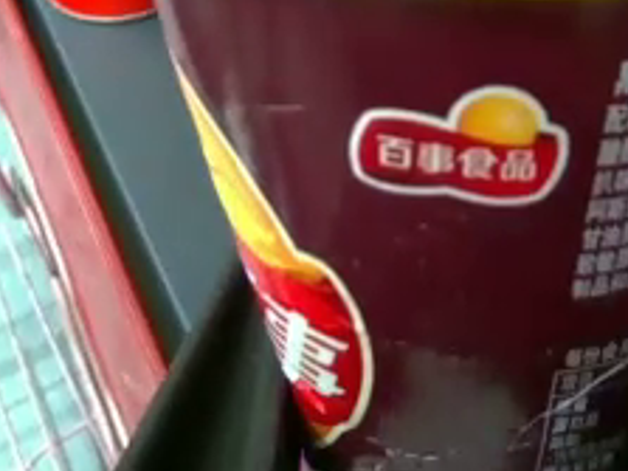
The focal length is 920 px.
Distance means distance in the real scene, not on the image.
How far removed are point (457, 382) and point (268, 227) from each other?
21 mm

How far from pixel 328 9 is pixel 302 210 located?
0.70 inches

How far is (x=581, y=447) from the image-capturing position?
85mm

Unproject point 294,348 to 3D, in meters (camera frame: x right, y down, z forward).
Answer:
(-0.002, 0.010, 0.084)

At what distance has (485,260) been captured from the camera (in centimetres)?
6.5

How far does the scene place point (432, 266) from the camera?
66mm

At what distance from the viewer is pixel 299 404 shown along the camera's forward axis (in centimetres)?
9.3

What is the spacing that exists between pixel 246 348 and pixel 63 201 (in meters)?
0.27

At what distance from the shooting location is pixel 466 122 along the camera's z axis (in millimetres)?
56

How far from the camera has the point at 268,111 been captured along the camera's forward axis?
0.06 m

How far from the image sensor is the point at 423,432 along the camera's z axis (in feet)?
0.27

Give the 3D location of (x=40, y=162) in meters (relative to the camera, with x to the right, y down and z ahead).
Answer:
(-0.107, -0.029, 0.376)

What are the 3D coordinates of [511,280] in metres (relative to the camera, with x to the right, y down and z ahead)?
(0.015, 0.003, 0.066)

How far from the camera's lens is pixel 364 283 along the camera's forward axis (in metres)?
0.07

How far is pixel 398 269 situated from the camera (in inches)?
2.65
